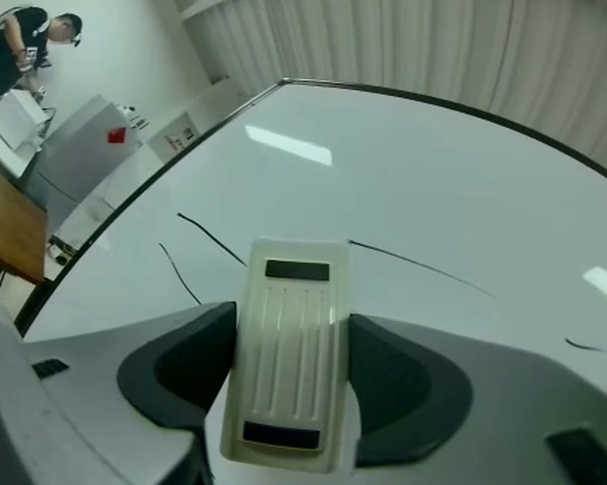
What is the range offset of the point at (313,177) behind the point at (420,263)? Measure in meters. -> 0.055
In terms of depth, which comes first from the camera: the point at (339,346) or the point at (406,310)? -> point at (339,346)
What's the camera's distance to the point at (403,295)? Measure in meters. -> 0.126
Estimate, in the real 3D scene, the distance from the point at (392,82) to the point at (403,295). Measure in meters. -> 1.378
